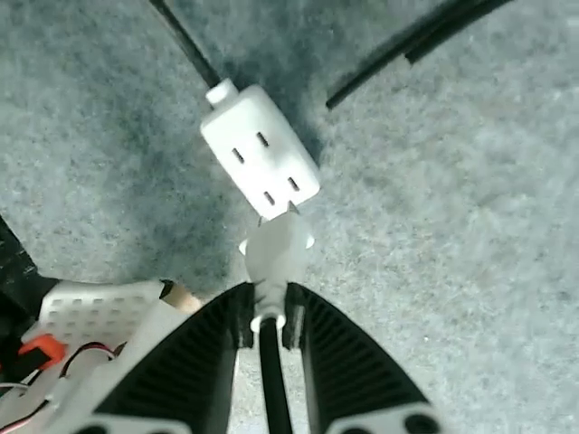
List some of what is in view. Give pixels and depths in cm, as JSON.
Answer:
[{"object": "outlet socket", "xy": [261, 163], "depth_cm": 16.4}]

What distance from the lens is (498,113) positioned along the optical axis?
16.6 centimetres

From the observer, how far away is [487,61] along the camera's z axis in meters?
0.16

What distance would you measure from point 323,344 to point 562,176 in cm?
14.1

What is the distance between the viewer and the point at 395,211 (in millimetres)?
189

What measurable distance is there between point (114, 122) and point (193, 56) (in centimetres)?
4.7

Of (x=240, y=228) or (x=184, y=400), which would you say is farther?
(x=240, y=228)

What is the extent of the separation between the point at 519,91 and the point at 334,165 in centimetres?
7.8

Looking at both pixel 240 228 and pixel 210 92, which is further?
pixel 240 228

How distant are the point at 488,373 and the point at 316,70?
0.635ft

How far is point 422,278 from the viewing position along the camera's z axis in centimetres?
20.6

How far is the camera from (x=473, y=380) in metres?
0.24

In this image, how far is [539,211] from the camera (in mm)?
185

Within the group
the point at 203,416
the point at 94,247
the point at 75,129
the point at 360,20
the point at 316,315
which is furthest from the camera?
the point at 94,247

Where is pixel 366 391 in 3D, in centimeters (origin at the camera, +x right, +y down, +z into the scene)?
(1.4, 3.7, 8.6)

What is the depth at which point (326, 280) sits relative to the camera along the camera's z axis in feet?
0.69

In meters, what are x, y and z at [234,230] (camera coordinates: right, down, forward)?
(-0.032, 0.006, 0.198)

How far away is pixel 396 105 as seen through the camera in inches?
6.56
